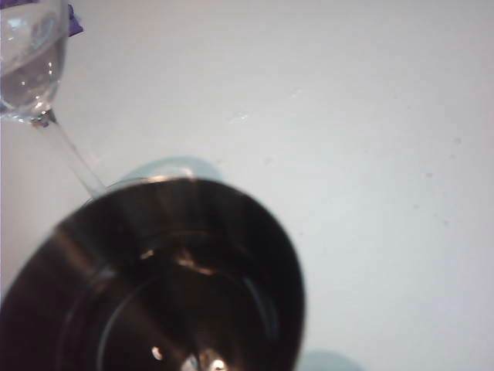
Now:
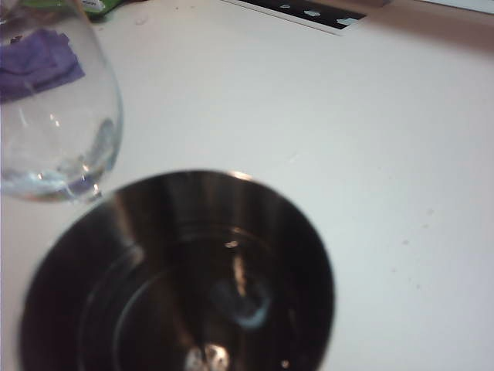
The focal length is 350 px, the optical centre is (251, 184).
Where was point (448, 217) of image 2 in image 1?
[479, 146]
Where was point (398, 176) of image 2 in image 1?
[418, 105]
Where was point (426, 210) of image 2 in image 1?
[453, 140]
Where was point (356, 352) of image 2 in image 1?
[372, 299]
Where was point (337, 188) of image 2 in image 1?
[346, 122]
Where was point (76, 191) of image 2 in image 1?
[14, 102]
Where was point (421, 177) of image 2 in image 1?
[446, 105]
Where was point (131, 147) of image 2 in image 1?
[113, 92]
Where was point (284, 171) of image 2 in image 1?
[284, 108]
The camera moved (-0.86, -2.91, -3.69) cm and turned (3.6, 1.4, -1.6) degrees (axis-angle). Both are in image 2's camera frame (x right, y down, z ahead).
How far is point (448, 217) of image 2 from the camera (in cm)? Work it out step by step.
In image 1: (479, 146)
Lens distortion: small
With the camera's turn undone = (479, 146) rotated by (-3.6, -1.4, 1.6) degrees = (467, 175)
Parallax in y = 175 - 217 = -42 px
Pixels from centre = 175 - 184 = -9 px
Depth = (focal length * move down - pixels from centre * move ahead) / parallax = (350 * (-2.91) - (-9) * (-3.69)) / (-42) = (-1018.5 - 33.21) / (-42) = -1051.71 / (-42) = 25.0 cm
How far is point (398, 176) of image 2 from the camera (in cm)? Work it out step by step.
In image 1: (418, 105)
Lens distortion: small
With the camera's turn undone = (418, 105) rotated by (-3.6, -1.4, 1.6) degrees = (408, 133)
Parallax in y = 133 - 176 = -43 px
Pixels from centre = 133 - 184 = -51 px
Depth = (focal length * move down - pixels from centre * move ahead) / parallax = (350 * (-2.91) - (-51) * (-3.69)) / (-43) = (-1018.5 - 188.19) / (-43) = -1206.69 / (-43) = 28.1 cm
